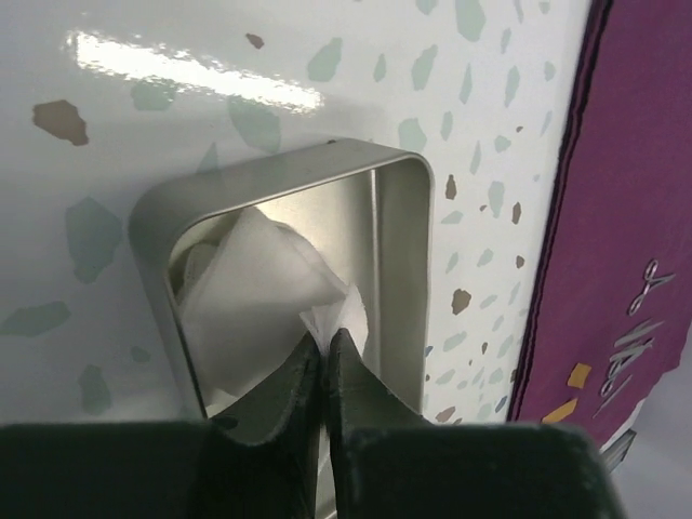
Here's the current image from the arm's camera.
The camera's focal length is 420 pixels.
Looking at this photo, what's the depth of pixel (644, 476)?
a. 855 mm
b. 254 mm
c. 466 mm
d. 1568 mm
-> a
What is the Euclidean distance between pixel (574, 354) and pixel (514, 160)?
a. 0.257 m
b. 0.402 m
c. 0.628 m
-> a
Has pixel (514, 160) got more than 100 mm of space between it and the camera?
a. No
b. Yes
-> b
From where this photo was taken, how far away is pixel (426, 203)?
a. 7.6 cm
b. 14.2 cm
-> b
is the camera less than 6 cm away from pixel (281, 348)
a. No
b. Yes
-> a
